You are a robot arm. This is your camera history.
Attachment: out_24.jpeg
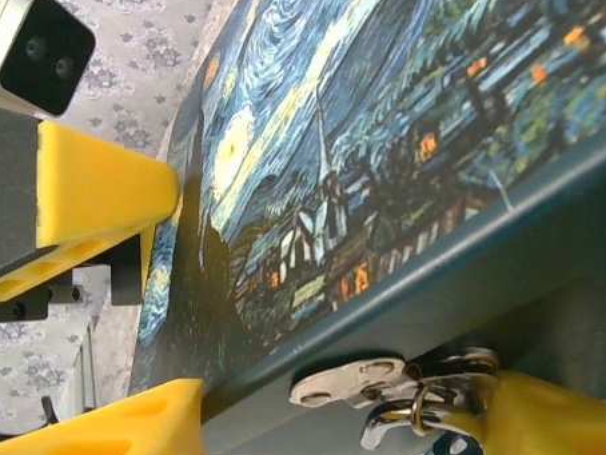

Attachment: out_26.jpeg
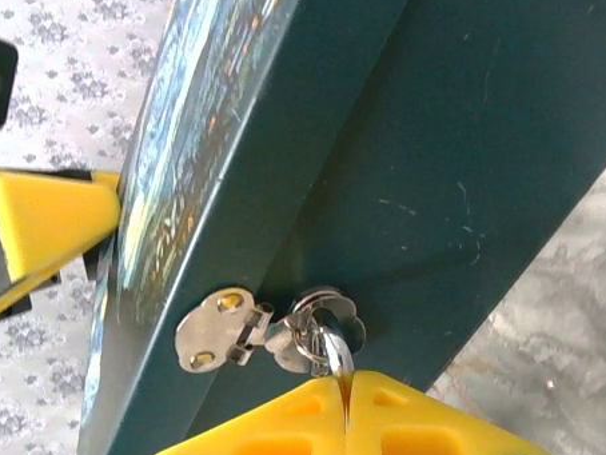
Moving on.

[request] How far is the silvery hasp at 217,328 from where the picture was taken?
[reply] The silvery hasp at 217,328 sits about 4.0 inches away.
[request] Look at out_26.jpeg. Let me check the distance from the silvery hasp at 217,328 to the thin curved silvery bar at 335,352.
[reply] I'd say 0.9 inches.
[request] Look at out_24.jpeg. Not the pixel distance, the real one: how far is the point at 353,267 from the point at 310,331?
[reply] It's about 0.4 inches.
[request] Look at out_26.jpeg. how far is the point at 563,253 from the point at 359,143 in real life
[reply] Around 2.1 inches.
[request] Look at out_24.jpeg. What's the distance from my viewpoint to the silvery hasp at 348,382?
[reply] Somewhere near 2.9 inches.
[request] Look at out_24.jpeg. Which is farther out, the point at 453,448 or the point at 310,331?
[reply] The point at 453,448 sits farther back.
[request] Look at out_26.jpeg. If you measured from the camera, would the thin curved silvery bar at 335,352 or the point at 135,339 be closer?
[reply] I'd say the thin curved silvery bar at 335,352.
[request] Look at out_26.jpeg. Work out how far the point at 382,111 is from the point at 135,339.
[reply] Approximately 2.9 inches.
